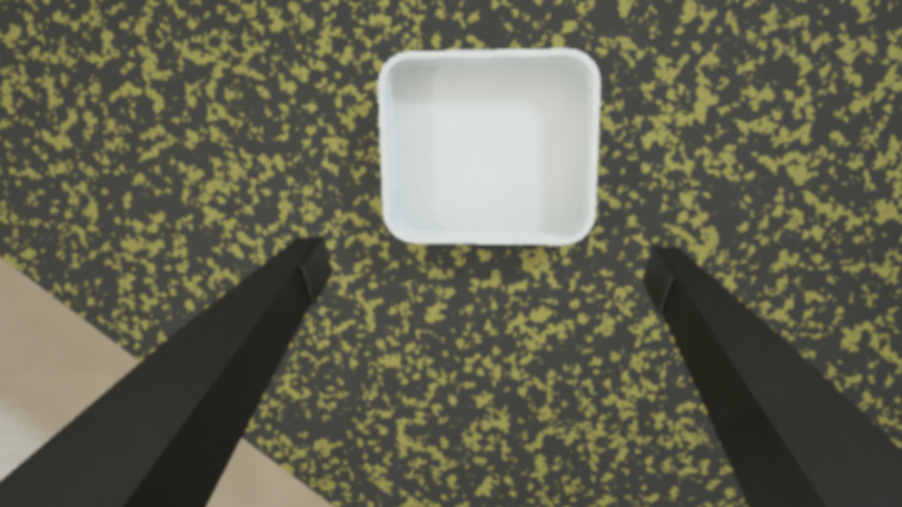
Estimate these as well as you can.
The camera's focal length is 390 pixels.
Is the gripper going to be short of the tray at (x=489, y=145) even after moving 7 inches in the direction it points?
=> nope
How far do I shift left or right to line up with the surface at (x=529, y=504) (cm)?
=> 2.4 centimeters to the right
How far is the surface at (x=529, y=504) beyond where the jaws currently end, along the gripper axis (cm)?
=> 1.0 centimeters
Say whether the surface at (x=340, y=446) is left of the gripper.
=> yep
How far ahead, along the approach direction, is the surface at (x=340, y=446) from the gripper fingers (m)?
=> 0.029 meters
